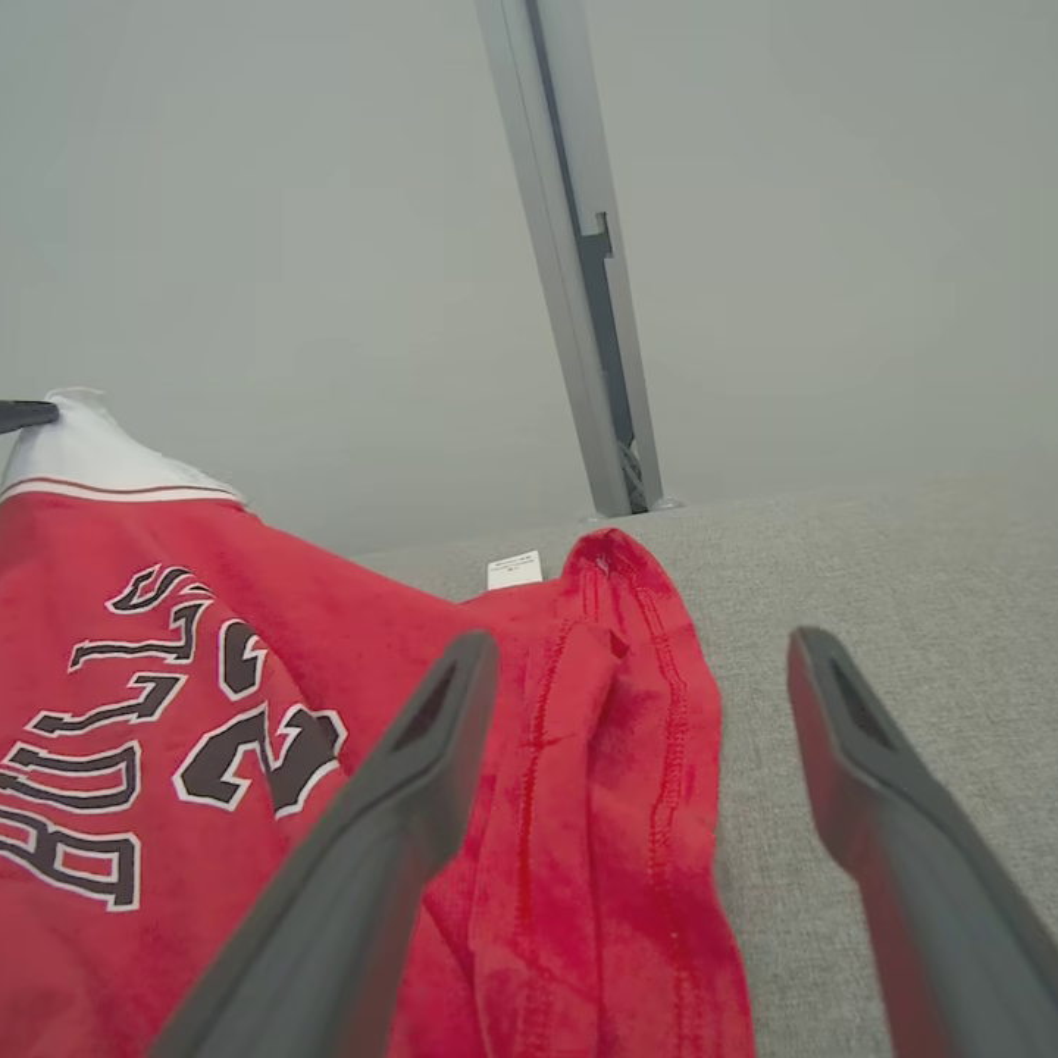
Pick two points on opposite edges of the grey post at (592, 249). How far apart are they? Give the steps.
Real size ≈ 7.4 cm
Endpoints: (536, 262), (624, 243)
Size in pixels = √((624 − 536)² + (262 − 243)²) = 90 px
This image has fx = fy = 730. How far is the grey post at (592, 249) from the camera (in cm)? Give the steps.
Depth = focal length × real size ÷ size in pixels = 730 × 7.4 ÷ 90 = 60.0 cm
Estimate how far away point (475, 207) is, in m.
0.58
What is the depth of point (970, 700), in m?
0.23
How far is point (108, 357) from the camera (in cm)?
63.1
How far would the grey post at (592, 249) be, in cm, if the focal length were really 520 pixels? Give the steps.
Depth = focal length × real size ÷ size in pixels = 520 × 7.4 ÷ 90 = 42.8 cm
